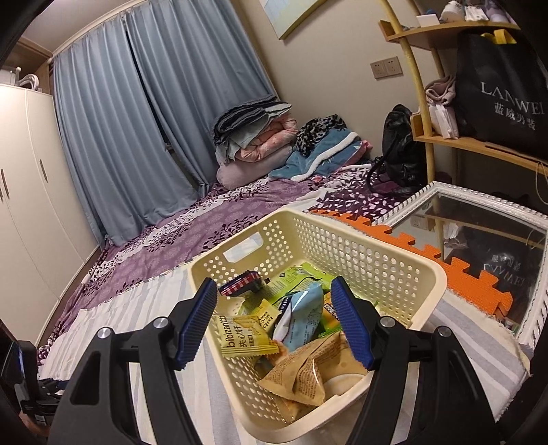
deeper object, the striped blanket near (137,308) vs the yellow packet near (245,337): the striped blanket
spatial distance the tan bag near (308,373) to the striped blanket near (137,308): 53.0 centimetres
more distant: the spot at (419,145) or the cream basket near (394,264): the spot at (419,145)
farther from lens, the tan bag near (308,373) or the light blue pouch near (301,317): the light blue pouch
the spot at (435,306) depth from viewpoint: 11.0 centimetres
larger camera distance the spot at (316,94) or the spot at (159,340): the spot at (316,94)
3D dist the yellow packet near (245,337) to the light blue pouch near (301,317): 5.9 centimetres
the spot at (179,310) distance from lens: 8.5 centimetres
